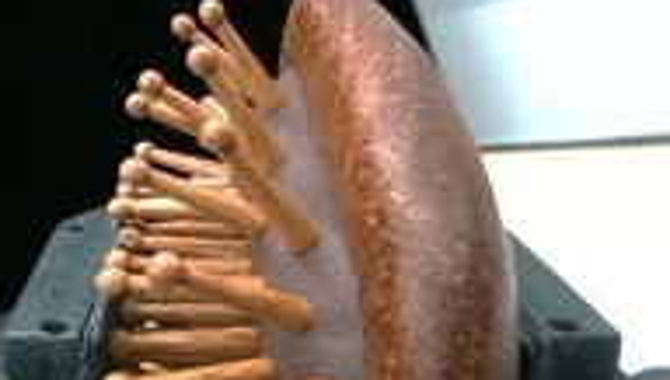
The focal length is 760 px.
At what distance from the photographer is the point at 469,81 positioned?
1.78 meters

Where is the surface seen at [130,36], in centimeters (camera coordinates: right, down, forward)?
(-39.0, -29.3, 141.5)

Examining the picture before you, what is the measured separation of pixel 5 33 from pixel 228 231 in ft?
4.24

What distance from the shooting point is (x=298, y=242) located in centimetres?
9.1

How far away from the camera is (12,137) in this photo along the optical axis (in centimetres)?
125.5

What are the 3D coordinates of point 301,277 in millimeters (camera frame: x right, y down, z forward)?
(-4, 10, 89)

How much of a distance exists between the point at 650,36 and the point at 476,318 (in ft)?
5.11

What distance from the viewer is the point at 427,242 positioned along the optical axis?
0.07 metres

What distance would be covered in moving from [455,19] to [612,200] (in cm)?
130.5

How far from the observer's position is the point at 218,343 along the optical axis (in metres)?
0.09

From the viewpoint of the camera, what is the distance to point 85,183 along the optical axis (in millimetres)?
1361

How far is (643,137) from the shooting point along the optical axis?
162.0 cm

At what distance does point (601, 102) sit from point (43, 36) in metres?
1.09

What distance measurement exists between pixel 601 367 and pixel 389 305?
0.093ft

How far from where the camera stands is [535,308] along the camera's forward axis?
0.09 m

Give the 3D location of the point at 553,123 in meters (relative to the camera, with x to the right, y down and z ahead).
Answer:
(0.453, -0.139, 1.721)

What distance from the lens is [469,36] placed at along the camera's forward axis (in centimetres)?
171.4
